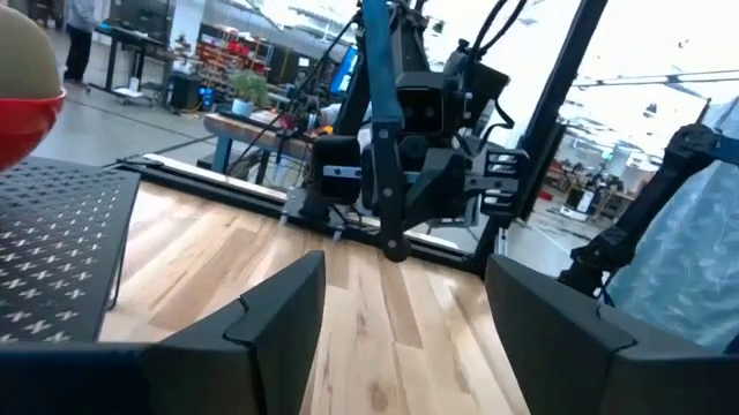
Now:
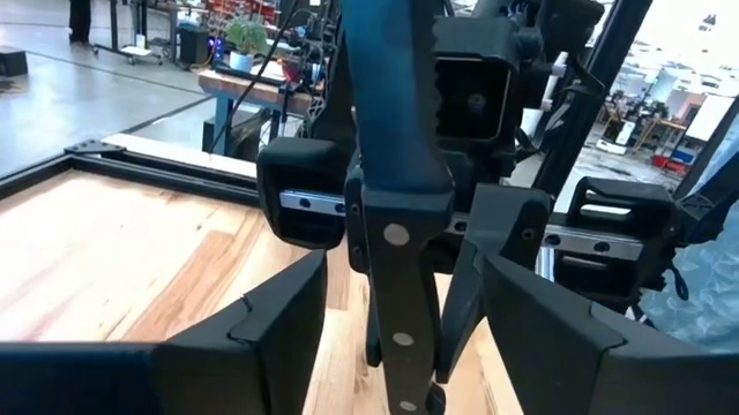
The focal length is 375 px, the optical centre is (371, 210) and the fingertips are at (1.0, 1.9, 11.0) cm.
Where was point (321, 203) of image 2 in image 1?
[347, 170]
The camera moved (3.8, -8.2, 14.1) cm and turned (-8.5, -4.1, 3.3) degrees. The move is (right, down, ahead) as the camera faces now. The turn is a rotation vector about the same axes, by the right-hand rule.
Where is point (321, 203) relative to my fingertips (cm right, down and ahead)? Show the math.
In image 1: (347, 170)
Lens distortion: small
Without the rotation = (347, 170) rotated by (8.5, 4.1, -3.3) degrees = (370, 113)
Parallax in y = 113 − 203 = -90 px
Pixels from centre = 113 − 210 = -97 px
Depth = (focal length × move down − pixels from centre × move ahead) / parallax = (375 × (-8.2) − (-97) × 14.1) / (-90) = (-3075 − (-1367.7)) / (-90) = -1707.3 / (-90) = 19.0 cm
Right of the camera = (x − centre x) × depth / focal length = (321 − 371) × 19.0 / 375 = -2.5 cm
Down from the camera = (y − centre y) × depth / focal length = (203 − 210) × 19.0 / 375 = -0.4 cm
From the fingertips = (right, down, depth) − fingertips = (-2.5, -0.4, 19.0) − (1.0, 1.9, 11.0) = (-3.5, -2.3, 8.0) cm
Between the fingers? no
